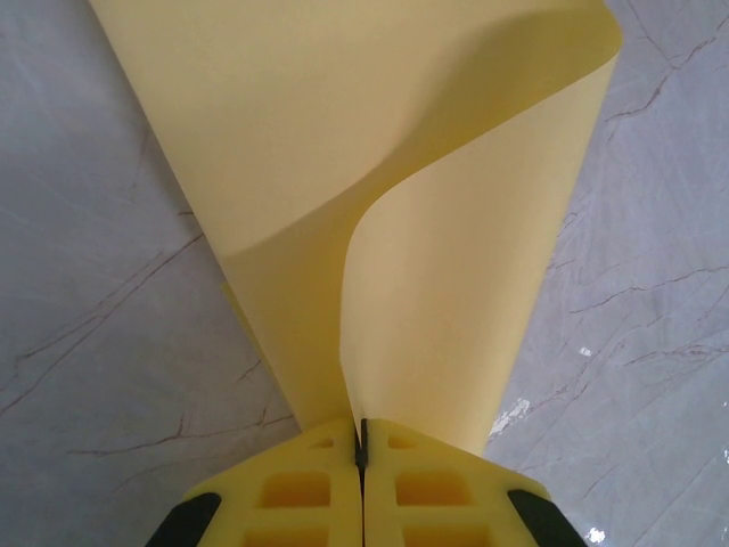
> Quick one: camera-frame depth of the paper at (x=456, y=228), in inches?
Roughly 4.0 in.
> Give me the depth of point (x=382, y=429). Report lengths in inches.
Looks like 3.2 in.
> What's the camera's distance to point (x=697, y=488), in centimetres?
17.3 cm.
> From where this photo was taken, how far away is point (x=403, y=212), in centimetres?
Roughly 9.6 cm from the viewpoint.
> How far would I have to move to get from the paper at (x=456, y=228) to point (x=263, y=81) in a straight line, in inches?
It's about 2.0 in.
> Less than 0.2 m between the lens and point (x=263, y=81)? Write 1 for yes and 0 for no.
1
